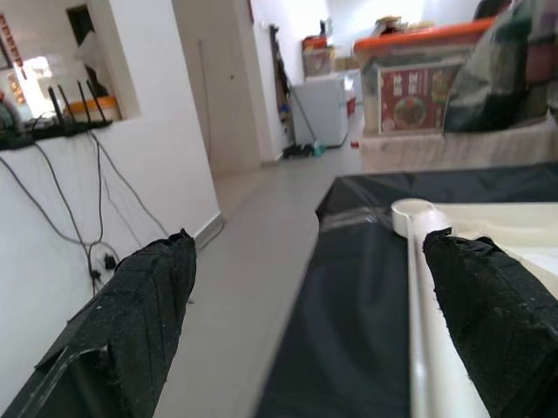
Prompt: Taking pixel <436, 252> as the closer one, how much farther is pixel <404, 295> in cm? No need to be exact.
Response: About 24 cm.

Prompt: Measured from the camera, is pixel <365, 190> farther than pixel <518, 299>?
Response: Yes

Prompt: What depth would a depth sensor at the camera report for pixel <300, 365> in cm? No need to be exact.
Response: Estimated at 28 cm.

Prompt: i need the depth for pixel <357, 395>
(in cm) No need to be exact.
Response: Somewhere near 25 cm.

